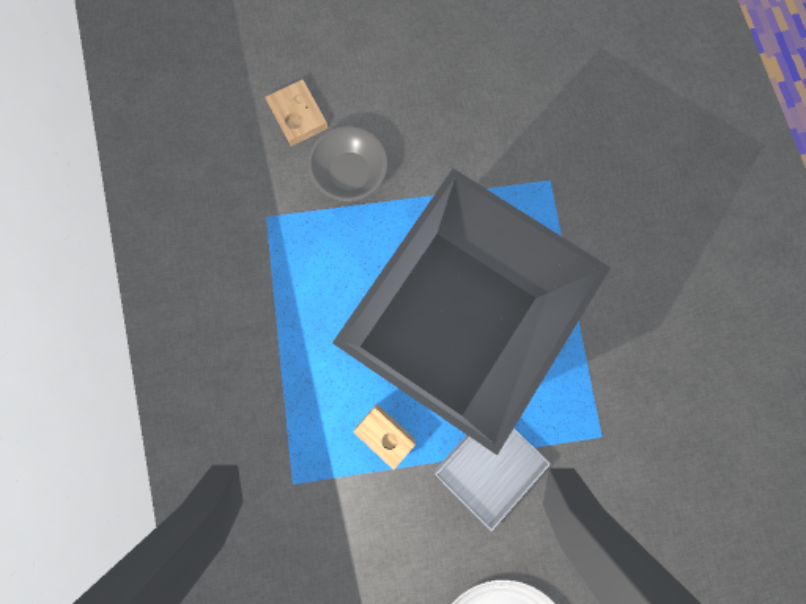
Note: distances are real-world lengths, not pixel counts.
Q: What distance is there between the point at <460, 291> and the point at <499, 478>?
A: around 10.4 in
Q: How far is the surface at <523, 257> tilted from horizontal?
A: around 90°
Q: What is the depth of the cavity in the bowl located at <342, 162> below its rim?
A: around 1.0 in
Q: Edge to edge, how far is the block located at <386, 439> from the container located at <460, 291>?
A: around 1.8 in
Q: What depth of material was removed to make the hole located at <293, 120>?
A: around 0.4 in
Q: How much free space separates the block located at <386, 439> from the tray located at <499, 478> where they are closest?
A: around 2.0 in
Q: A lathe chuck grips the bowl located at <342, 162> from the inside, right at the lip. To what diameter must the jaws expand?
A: around 4.2 in
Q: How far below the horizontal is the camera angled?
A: around 82°
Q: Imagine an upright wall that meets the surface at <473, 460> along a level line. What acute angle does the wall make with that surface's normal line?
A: around 0°
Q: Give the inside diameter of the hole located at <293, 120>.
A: around 1.1 in
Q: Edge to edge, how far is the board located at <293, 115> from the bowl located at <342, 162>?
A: around 1.2 in
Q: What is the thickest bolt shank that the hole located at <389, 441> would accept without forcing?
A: around 0.8 in
